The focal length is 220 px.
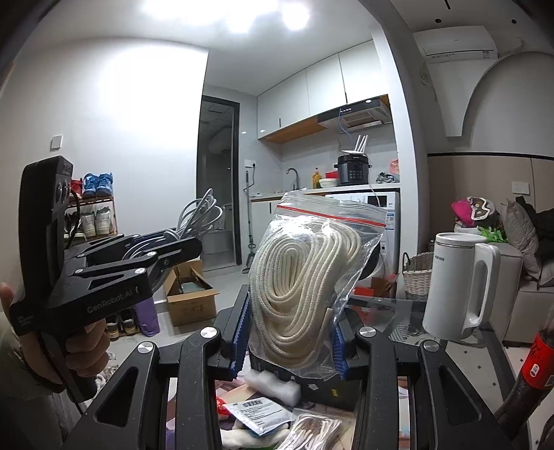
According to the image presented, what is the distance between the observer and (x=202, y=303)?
127.8 cm

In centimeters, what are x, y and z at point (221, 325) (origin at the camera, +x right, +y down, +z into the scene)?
(-2.4, 4.1, 8.1)

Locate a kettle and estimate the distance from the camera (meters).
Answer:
(458,283), 0.306 meters

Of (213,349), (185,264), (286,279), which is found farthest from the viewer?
(185,264)

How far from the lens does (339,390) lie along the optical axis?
8.37 inches

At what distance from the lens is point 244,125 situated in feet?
8.503

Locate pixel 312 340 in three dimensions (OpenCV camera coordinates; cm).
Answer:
(1.5, 5.0, 8.5)

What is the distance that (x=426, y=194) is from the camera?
4.446 feet

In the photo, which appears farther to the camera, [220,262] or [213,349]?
[220,262]

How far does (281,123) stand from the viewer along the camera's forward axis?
7.723 ft

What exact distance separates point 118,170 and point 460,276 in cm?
183.6

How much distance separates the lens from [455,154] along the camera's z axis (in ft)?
4.242

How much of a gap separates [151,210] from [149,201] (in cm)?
6.9

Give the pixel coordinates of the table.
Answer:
(390, 308)

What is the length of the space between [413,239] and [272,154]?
2156 millimetres

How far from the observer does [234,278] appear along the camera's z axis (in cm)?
226.1

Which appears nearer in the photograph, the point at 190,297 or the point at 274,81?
the point at 190,297

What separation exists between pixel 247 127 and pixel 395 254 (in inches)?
90.42

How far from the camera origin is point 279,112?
93.07 inches
